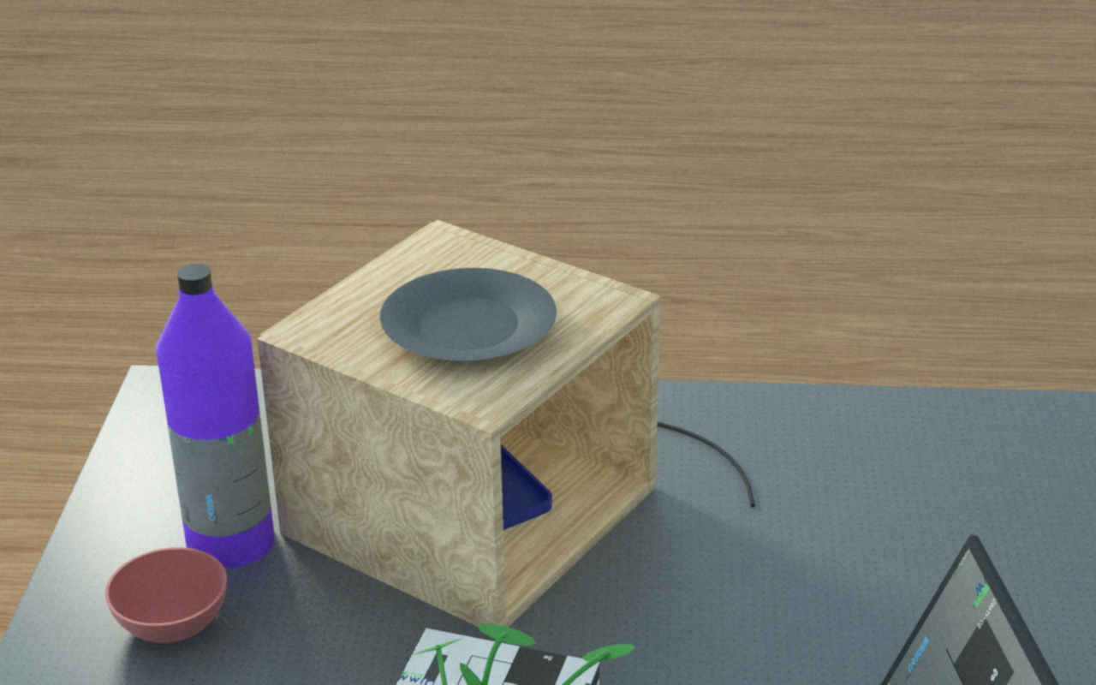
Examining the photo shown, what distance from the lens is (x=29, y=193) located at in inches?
170.72

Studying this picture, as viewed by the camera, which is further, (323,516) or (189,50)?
(189,50)

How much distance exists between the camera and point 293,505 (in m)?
1.802

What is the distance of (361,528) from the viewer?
5.752ft

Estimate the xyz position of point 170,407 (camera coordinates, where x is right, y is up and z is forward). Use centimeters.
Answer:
(-35.1, -6.0, 170.6)

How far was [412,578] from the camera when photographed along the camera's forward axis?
1742 millimetres

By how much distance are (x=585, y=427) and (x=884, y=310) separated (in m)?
2.068

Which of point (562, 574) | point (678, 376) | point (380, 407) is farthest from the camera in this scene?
point (678, 376)

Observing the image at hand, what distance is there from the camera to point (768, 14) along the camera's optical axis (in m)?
5.191

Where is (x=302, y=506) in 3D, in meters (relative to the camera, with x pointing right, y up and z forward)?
(-0.240, -0.160, 1.793)

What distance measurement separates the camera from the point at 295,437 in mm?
1748

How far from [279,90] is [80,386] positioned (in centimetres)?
139.9

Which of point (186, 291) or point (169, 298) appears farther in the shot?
point (169, 298)

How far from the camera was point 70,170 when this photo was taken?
443.4 centimetres

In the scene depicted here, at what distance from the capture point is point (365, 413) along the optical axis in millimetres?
1669

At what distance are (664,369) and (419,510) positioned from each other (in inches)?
79.33

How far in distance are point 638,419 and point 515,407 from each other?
0.261 m
